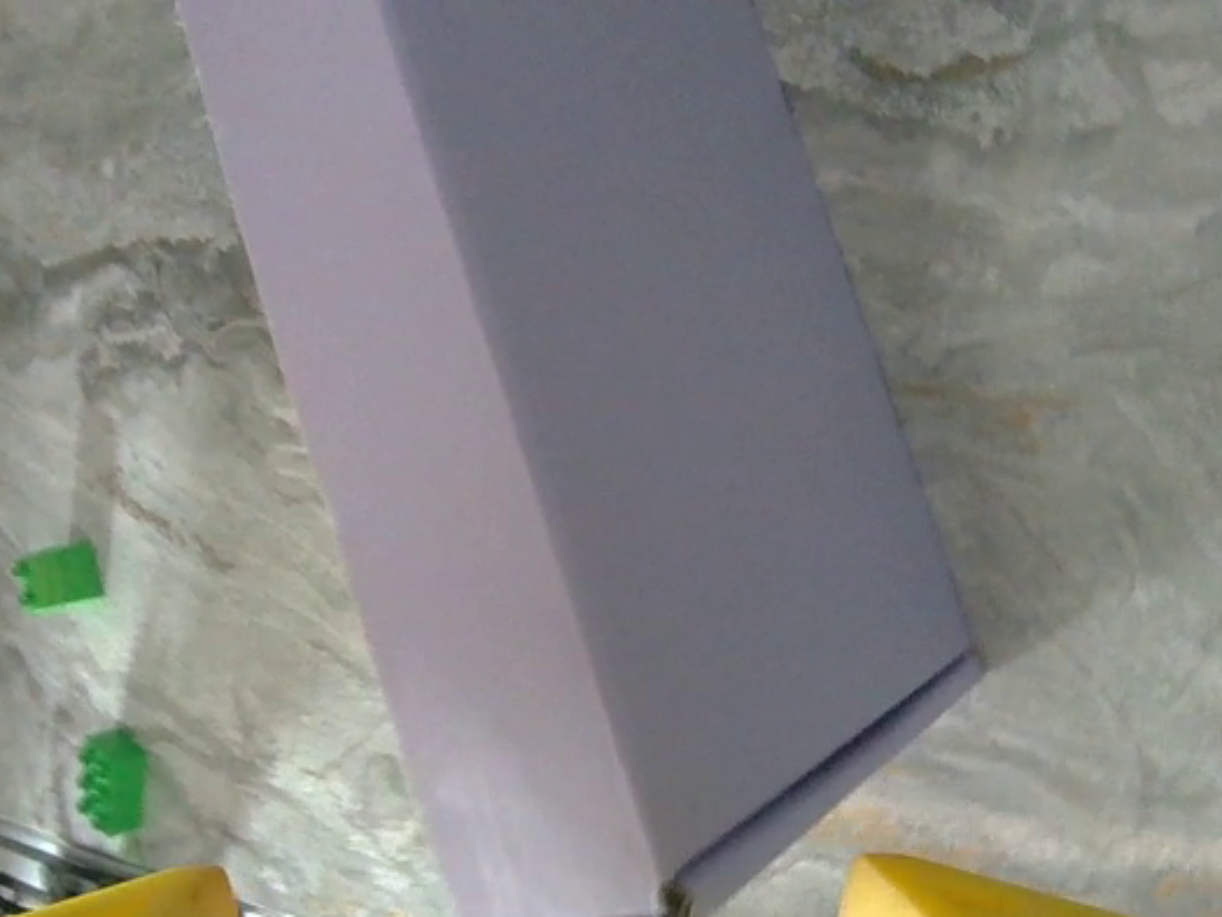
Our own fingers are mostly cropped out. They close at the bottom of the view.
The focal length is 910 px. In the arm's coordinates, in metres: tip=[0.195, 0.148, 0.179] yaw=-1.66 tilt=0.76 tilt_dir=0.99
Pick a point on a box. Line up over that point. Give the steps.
Box: at (644, 549)
Where the gripper would land: (740, 784)
Gap right in the image ≈ -0.015 m
Gap up in the image ≈ 0.032 m
Image right, in the arm's axes = (cos(yaw), sin(yaw)) = (cos(-1.66), sin(-1.66)) = (-0.089, -0.996)
Image up, in the arm's axes = (-sin(yaw), cos(yaw)) = (0.996, -0.089)
Move = gap right * image right + gap up * image up = -0.015 * (-0.089, -0.996) + 0.032 * (0.996, -0.089) = (0.033, 0.012) m
Goal = tip + move = (0.195, 0.148) + (0.033, 0.012) = (0.228, 0.160) m
Distance to move = sqrt(0.033^2 + 0.012^2) = 0.035 m
Lined up already (within 0.02 m)? 0.035 >= 0.02, so no
